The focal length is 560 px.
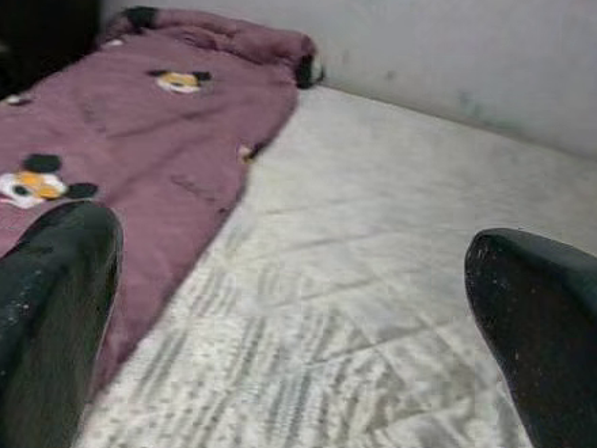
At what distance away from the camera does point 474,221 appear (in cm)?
93.4

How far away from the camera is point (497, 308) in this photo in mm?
96

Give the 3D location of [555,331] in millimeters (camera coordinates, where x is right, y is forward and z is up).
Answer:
(35, 78, -15)

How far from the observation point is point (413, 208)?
0.93m

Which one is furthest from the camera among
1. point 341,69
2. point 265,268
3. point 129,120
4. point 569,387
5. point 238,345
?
point 341,69

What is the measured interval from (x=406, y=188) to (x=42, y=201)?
601mm

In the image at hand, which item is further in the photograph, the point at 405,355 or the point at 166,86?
the point at 166,86

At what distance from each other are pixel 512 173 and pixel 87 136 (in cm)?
82.3

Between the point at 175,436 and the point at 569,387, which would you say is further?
the point at 175,436

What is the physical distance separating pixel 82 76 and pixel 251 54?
15.47 inches

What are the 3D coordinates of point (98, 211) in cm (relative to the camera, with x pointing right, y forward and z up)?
(-3.5, 9.3, 0.2)

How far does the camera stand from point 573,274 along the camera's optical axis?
77 millimetres

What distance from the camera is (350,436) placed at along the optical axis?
540 mm

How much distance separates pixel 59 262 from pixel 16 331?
1.4cm

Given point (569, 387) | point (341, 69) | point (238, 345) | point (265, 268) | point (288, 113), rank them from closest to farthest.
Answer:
point (569, 387), point (238, 345), point (265, 268), point (288, 113), point (341, 69)

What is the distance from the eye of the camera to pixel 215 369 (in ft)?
1.87

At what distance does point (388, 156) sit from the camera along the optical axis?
3.544ft

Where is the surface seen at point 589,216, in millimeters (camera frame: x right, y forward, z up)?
(534, 1044, 15)

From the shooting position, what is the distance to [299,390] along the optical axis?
572 mm

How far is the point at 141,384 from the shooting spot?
535 mm

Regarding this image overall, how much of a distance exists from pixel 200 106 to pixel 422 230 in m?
0.47
